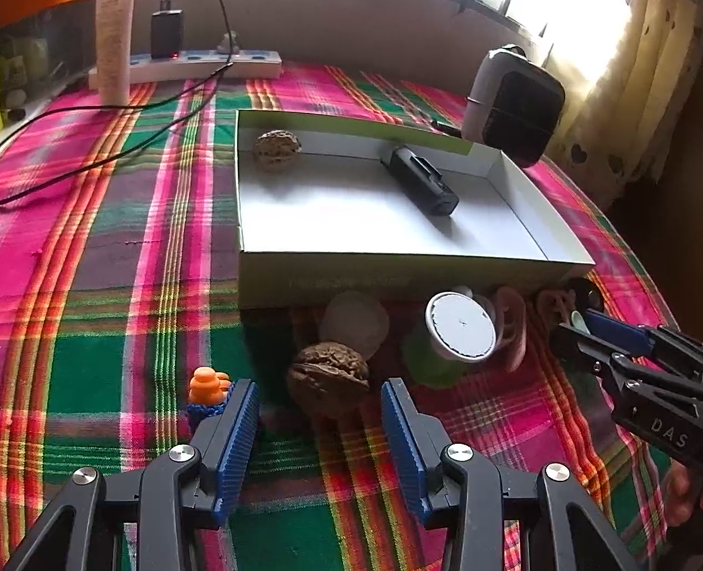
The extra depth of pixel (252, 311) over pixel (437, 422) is 5 centimetres.
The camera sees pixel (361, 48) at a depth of 52 centimetres.
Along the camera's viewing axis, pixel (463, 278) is 17 centimetres out.
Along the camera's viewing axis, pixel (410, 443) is 8 centimetres out.
